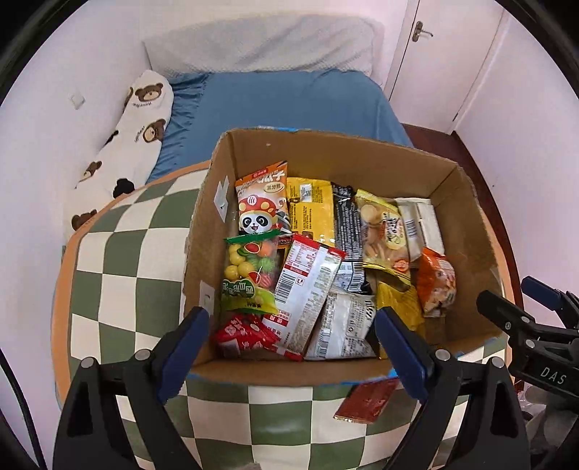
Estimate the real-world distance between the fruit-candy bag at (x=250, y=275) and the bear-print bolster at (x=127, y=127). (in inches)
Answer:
Approximately 43.7 in.
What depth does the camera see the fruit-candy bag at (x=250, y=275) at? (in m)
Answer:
The camera is 0.222 m from the fruit-candy bag at (x=250, y=275).
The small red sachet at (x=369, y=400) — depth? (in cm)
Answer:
I'd estimate 21.9 cm.
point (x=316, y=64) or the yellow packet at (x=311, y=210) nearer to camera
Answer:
The yellow packet at (x=311, y=210) is nearer the lens.
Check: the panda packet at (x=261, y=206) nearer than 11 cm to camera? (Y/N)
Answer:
N
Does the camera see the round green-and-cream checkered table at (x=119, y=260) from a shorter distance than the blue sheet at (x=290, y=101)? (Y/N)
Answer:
Y
